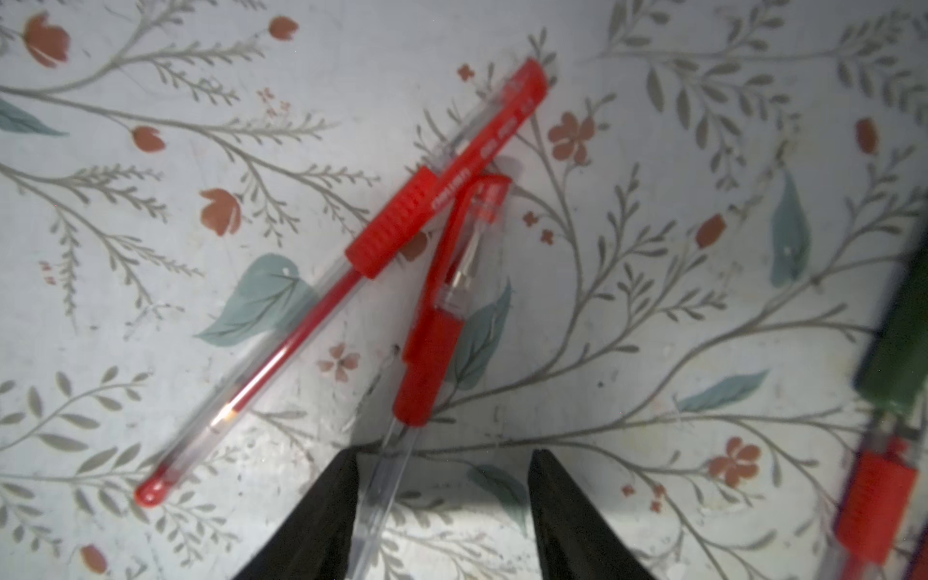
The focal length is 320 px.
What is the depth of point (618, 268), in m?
0.094
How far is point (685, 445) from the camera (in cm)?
10.0
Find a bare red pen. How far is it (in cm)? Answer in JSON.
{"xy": [465, 153], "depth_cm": 8.5}
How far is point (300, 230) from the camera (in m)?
0.089
